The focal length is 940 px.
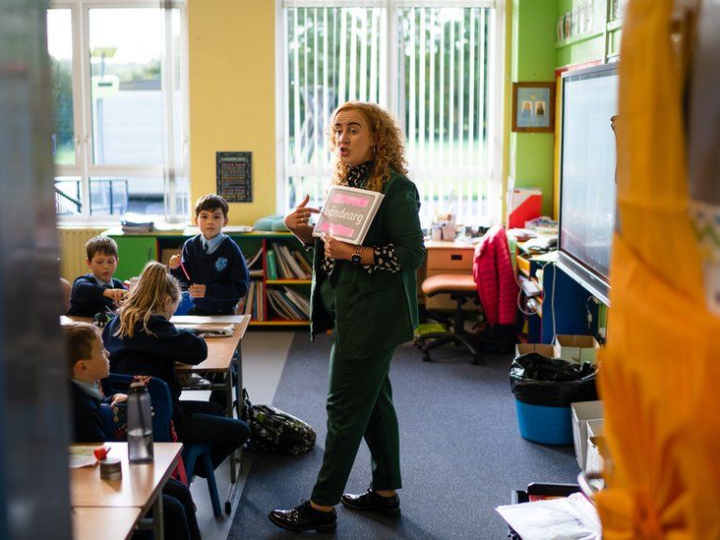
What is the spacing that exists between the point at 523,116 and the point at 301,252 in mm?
2006

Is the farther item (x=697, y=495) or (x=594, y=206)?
(x=594, y=206)

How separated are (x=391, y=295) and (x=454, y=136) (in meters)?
4.38

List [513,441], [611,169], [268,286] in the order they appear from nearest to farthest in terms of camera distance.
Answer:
1. [611,169]
2. [513,441]
3. [268,286]

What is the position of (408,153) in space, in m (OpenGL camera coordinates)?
(0.39, 0.94, -7.59)

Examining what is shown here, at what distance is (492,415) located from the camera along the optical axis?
5181 mm

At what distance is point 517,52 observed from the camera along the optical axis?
707 cm

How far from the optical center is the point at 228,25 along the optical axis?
7286 millimetres

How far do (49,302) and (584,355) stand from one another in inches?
169

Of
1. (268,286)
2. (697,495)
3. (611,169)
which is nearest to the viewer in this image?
(697,495)

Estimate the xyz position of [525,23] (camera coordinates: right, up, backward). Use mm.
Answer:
(1247, 1857, -7038)

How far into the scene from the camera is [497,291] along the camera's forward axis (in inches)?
249

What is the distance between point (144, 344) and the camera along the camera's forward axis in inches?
140

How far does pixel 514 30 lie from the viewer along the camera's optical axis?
23.5ft

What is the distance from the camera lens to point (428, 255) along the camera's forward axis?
7.00 m

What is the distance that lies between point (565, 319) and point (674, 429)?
470cm

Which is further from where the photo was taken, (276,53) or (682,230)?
(276,53)

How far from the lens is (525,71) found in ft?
23.3

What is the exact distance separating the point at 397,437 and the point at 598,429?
2.58 ft

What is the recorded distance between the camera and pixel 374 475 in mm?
3760

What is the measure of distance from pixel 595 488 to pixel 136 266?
201 inches

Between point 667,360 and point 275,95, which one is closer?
point 667,360

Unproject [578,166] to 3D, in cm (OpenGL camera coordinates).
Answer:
(109, 51, -465)
